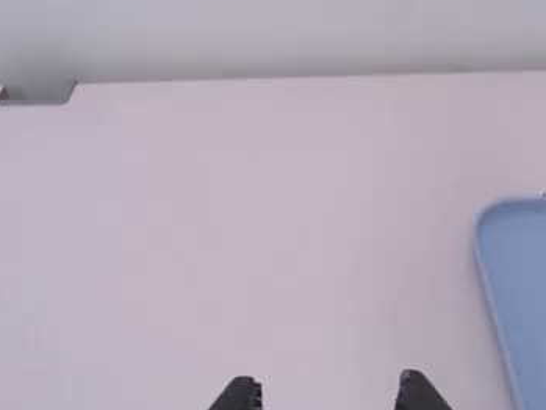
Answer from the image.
Compared with the spot at pixel (221,263), the spot at pixel (387,75) is farther from the lens by 0.144 m.
Compared with the spot at pixel (499,237), the spot at pixel (523,94) is farther from the lens by 0.113 m.
Compared with the spot at pixel (69,396), the spot at pixel (165,172) is farther from the lens by 0.126 m.
